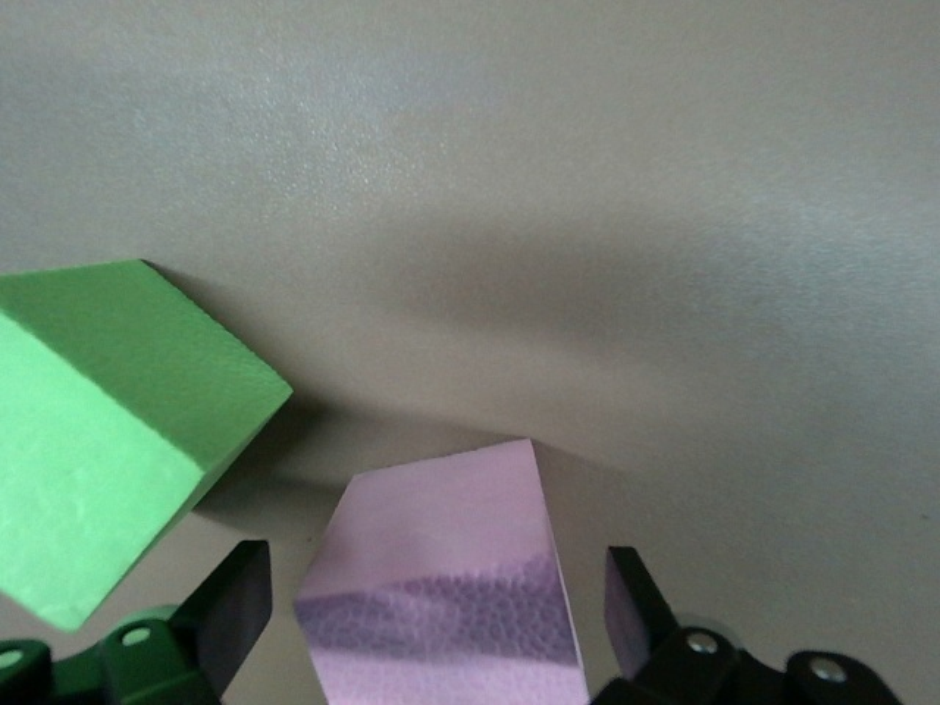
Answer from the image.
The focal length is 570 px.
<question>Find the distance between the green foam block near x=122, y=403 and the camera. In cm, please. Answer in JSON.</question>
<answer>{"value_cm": 11.8}</answer>
